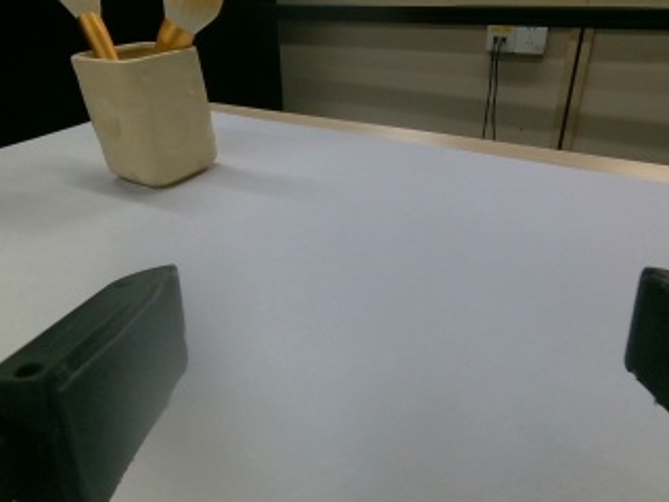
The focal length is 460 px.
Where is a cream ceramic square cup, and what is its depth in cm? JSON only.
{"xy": [143, 90], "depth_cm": 35.8}
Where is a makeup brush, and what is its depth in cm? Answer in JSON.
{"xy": [180, 24], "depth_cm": 36.7}
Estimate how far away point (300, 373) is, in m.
0.214
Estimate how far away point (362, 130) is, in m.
0.583
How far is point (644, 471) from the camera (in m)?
0.167
